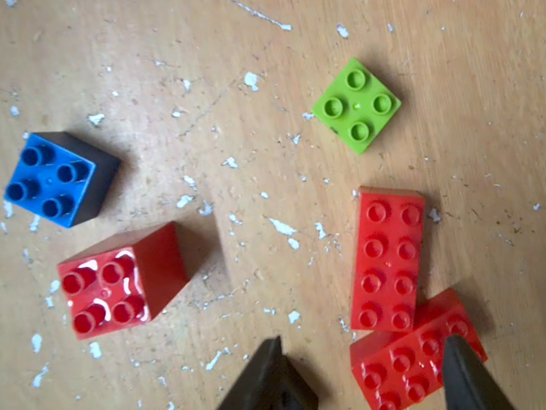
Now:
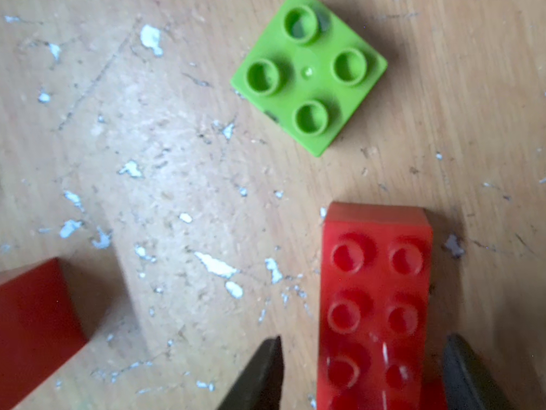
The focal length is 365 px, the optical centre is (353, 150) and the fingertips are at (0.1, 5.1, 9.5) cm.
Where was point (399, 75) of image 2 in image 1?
[404, 109]
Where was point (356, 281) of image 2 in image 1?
[380, 229]
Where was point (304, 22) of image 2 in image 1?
[356, 78]
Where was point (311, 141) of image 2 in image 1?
[358, 145]
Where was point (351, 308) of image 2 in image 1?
[377, 244]
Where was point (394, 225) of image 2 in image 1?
[403, 196]
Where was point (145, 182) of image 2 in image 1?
[239, 171]
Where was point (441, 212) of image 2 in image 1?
[427, 194]
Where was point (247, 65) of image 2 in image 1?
[324, 101]
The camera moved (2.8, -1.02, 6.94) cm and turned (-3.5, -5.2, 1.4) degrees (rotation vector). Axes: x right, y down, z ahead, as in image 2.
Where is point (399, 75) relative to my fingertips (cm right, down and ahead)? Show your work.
Same point in image 1: (404, 109)
Lens distortion: small
With the camera's turn undone = (404, 109) rotated by (3.5, 5.2, -1.4) degrees = (438, 84)
Parallax in x = 438 - 399 = 39 px
Pixels from centre = 438 - 353 = 85 px
Depth = (focal length * move right - pixels from centre * move ahead) / parallax = (365 * 2.8 - 85 * 6.94) / 39 = (1022 - 589.9) / 39 = 432.1 / 39 = 11.1 cm
Right of the camera ~ 1.4 cm
Down from the camera ~ -2.1 cm
Offset = (right, down, depth) - fingertips = (1.4, -2.1, 11.1) - (0.1, 5.1, 9.5) = (1.3, -7.2, 1.6) cm
If I closed now, would that point be between the fingertips? no
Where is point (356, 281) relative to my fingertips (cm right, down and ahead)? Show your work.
Same point in image 1: (380, 229)
Lens distortion: small
With the camera's turn undone = (380, 229) rotated by (3.5, 5.2, -1.4) degrees = (415, 206)
Parallax in y = 206 - 281 = -75 px
Pixels from centre = 206 - 150 = 56 px
Depth = (focal length * move down - pixels from centre * move ahead) / parallax = (365 * (-1.02) - 56 * 6.94) / (-75) = (-372.3 - 388.64) / (-75) = -760.94 / (-75) = 10.1 cm
Right of the camera ~ 0.1 cm
Down from the camera ~ 3.4 cm
Offset = (right, down, depth) - fingertips = (0.1, 3.4, 10.1) - (0.1, 5.1, 9.5) = (0.0, -1.7, 0.6) cm
If I closed now, would that point be between the fingertips? maybe
